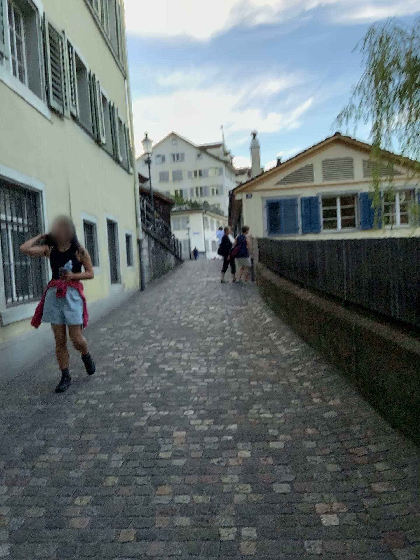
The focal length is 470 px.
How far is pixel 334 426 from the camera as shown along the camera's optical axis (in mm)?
3469

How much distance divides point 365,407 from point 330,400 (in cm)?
31

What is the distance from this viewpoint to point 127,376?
4887 millimetres

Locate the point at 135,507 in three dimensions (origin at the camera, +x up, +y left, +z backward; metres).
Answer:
(-1.25, 0.39, -2.52)

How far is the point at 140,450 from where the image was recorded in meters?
3.18

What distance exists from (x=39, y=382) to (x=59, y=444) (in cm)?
147

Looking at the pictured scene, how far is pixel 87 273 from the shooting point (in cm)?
462

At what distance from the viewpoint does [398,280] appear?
3303 mm

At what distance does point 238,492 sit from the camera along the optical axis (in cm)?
266

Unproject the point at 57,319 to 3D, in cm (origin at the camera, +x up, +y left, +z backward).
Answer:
(-43, 143, -441)

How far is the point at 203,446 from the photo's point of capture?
3.23 metres

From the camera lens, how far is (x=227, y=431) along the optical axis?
3480 mm

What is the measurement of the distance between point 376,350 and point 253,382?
1448 mm

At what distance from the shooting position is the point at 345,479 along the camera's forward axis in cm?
276

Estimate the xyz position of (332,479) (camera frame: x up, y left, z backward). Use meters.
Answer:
(-1.21, -0.73, -2.77)

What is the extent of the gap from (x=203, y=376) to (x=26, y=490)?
2362 mm

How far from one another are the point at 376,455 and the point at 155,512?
1455 mm
